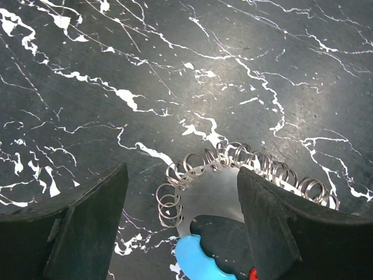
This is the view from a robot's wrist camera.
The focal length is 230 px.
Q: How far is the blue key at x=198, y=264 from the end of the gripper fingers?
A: About 4.4 inches.
